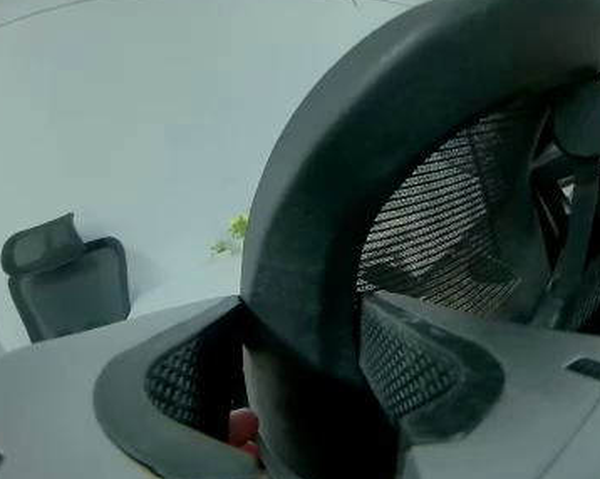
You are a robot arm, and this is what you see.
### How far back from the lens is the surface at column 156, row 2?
87.3 centimeters

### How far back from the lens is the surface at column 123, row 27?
82.7 centimeters

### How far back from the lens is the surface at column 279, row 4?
117.8 centimeters

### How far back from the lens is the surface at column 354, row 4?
144.9 centimeters

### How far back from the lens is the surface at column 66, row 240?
73.8 centimeters

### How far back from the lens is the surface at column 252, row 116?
116.8 centimeters

